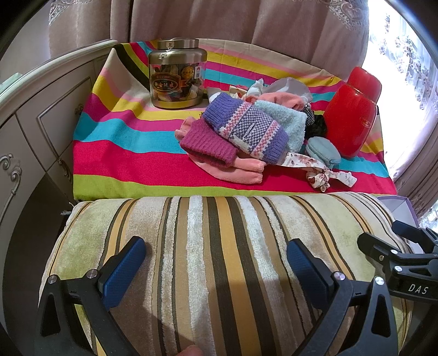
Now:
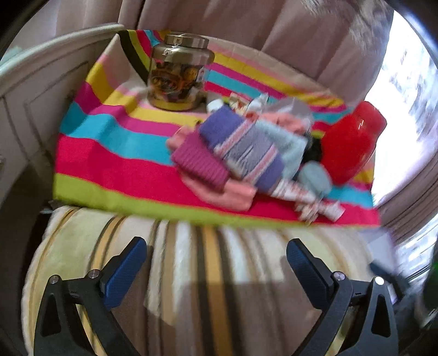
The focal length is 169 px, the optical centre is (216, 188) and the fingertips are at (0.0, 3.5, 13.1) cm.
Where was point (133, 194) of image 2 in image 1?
[148, 182]
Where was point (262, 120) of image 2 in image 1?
[260, 100]
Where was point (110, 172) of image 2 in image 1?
[125, 166]
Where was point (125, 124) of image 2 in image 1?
[134, 125]
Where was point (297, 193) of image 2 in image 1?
[306, 162]
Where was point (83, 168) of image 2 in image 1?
[99, 165]
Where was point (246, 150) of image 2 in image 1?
[249, 128]
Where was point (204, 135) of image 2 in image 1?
[208, 120]
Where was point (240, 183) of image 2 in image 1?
[248, 159]
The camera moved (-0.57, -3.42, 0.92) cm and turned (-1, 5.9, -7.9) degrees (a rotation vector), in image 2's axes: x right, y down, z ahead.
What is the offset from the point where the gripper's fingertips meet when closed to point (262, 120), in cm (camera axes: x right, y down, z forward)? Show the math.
Match in image 1: (260, 100)
Lens distortion: too large to triangulate
Depth by eye ≈ 24.5 cm
Right of the camera ≈ 7.2 cm
Down from the camera ≈ -10.7 cm
Offset = (right, down, depth) - fingertips = (7.2, -10.7, 24.5) - (0.0, 3.5, 13.1) = (7.2, -14.2, 11.4) cm
Between the fingers? no
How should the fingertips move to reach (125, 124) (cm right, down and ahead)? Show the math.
Match in image 1: (134, 125)
Lens distortion: large, but it has little effect on this depth
Corrected for the turn = (134, 125) rotated by (1, -5.9, 7.9) degrees = (121, 105)
Disparity in y = 105 - 124 = -19 px
Pixels from centre = 105 - 188 = -83 px
Depth = (focal length · move down - pixels from centre · move ahead) / disparity = (169 · (-3.42) - (-83) · 0.92) / (-19) = (-577.98 - (-76.36)) / (-19) = -501.62 / (-19) = 26.4 cm
Right of the camera ≈ -16.8 cm
Down from the camera ≈ -11.8 cm
Offset = (right, down, depth) - fingertips = (-16.8, -11.8, 26.4) - (0.0, 3.5, 13.1) = (-16.8, -15.3, 13.3) cm
Between the fingers? no
